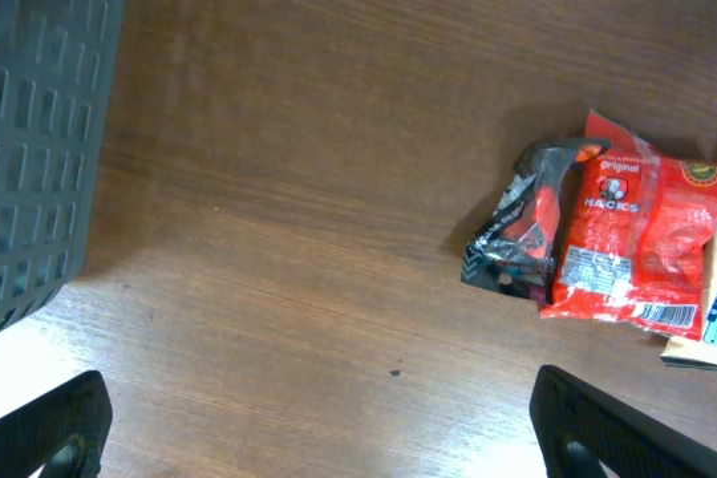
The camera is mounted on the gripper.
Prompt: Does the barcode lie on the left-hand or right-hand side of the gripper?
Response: right

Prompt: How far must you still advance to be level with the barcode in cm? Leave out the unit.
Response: 19.3

